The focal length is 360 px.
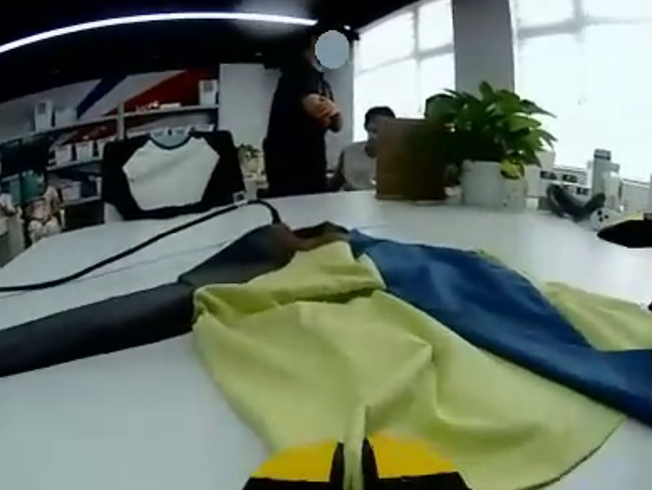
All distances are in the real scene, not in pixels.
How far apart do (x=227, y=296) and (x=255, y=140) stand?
5.11m

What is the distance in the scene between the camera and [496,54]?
91.36 inches

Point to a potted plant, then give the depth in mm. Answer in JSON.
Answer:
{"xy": [488, 136], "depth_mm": 834}

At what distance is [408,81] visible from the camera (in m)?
3.40

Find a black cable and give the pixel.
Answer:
(118, 257)

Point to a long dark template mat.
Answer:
[46,341]

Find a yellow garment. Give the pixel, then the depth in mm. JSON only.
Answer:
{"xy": [361, 371], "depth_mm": 153}

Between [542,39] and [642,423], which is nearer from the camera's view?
[642,423]

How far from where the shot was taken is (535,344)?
0.18 m

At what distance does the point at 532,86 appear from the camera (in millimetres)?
2153

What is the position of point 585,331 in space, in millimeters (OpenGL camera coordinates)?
(179, -56, -190)

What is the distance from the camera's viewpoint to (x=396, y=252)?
0.34 m

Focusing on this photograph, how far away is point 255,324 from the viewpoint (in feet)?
0.72

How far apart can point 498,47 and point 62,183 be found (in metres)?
5.30

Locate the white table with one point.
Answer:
[27, 470]

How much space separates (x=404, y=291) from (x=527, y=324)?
103mm

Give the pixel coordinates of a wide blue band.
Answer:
[512,316]

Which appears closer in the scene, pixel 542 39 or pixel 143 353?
pixel 143 353

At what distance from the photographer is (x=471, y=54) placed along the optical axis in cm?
254.5

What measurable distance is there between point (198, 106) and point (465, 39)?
3574mm

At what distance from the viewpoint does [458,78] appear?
272.4cm

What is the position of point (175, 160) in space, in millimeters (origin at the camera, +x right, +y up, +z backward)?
(-490, 281, -1049)

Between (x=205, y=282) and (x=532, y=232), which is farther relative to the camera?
(x=532, y=232)
